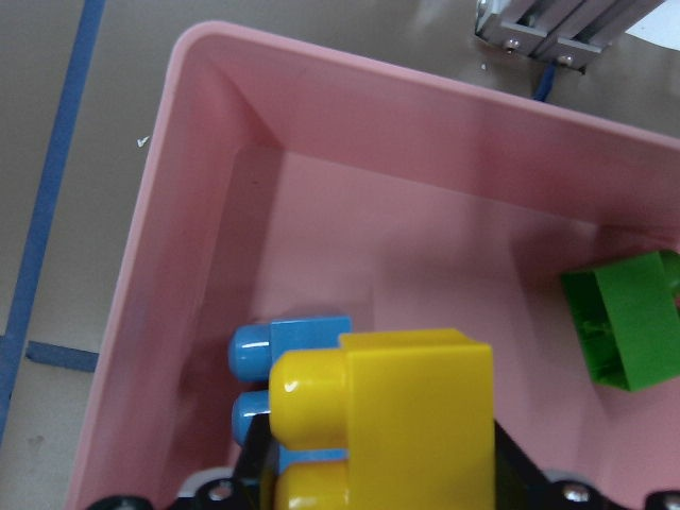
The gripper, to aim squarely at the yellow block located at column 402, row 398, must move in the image up.
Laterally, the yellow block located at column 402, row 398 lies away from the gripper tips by 0.4 centimetres right.
